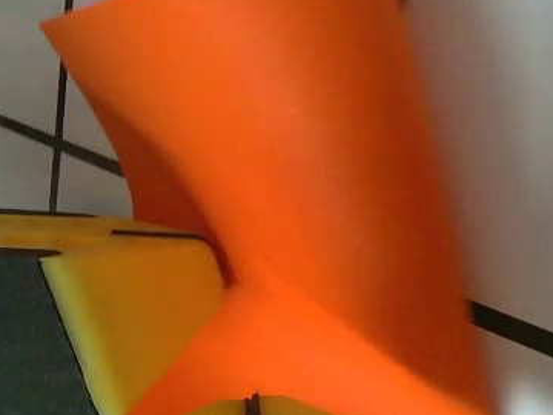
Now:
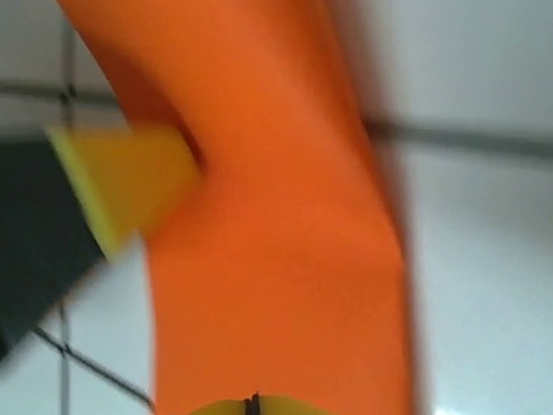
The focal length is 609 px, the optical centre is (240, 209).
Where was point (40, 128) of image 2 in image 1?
[18, 169]
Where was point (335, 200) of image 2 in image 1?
[402, 382]
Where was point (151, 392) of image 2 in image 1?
out of view
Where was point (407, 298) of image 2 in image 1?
out of view
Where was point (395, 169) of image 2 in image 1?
[493, 367]
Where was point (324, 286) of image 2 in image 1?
out of view
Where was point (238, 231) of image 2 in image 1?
[262, 371]
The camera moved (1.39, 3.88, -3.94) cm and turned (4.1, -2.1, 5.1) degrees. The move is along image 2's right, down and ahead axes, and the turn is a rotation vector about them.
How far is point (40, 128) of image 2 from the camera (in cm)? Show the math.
In image 1: (18, 169)
Lens distortion: small
Corrected for the turn = (18, 169) rotated by (-4.1, 2.1, -5.1) degrees = (42, 231)
Shift in y = 231 - 128 = 103 px
Pixels from centre = 231 - 209 = 22 px
Depth = (focal length * move down - pixels from centre * move ahead) / shift = (609 * 3.88 - 22 * (-3.94)) / 103 = (2362.92 - (-86.68)) / 103 = 2449.6 / 103 = 23.8 cm
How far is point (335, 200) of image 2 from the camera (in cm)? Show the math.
In image 1: (402, 382)
Lens distortion: small
Corrected for the turn = (402, 382) rotated by (-4.1, 2.1, -5.1) degrees = (447, 416)
Shift in y = 416 - 200 = 216 px
Pixels from centre = 416 - 209 = 207 px
Depth = (focal length * move down - pixels from centre * move ahead) / shift = (609 * 3.88 - 207 * (-3.94)) / 216 = (2362.92 - (-815.58)) / 216 = 3178.5 / 216 = 14.7 cm
